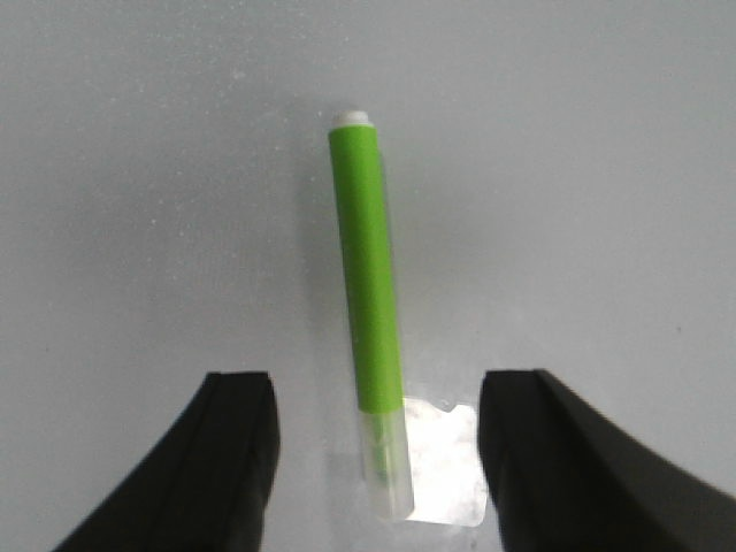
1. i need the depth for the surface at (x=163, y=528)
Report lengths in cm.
Roughly 7.1 cm
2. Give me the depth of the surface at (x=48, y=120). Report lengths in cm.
Roughly 18.7 cm
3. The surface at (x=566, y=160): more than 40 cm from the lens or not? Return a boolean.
False
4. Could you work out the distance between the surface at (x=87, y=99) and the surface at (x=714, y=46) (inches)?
Roughly 8.4 in
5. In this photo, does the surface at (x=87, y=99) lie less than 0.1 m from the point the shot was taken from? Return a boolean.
False
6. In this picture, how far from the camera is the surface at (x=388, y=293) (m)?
Roughly 0.184 m
